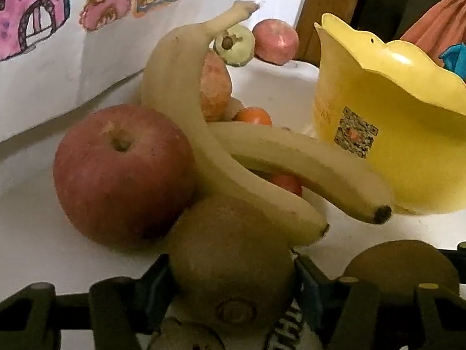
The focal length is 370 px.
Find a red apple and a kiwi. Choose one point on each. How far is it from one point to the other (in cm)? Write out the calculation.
Red apple: at (124, 165), depth ~ 14.8 cm
Kiwi: at (231, 264), depth ~ 12.7 cm
Difference across the image ~ 5.7 cm
Depth difference = 14.8 - 12.7 = 2.1 cm
Distance = sqrt(difference across the image**2 + depth difference**2) = sqrt(5.7**2 + 2.1**2) = 6.1 cm
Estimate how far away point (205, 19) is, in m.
0.36
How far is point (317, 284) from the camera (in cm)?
11.5
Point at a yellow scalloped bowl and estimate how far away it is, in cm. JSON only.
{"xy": [443, 136], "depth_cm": 19.5}
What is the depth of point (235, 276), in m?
0.12
